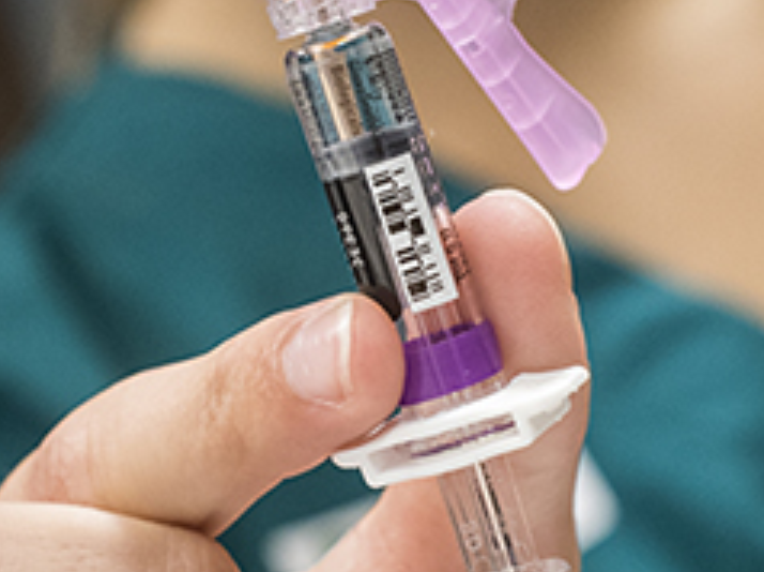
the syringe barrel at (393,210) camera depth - 19.4 cm
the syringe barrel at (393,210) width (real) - 1.1 cm
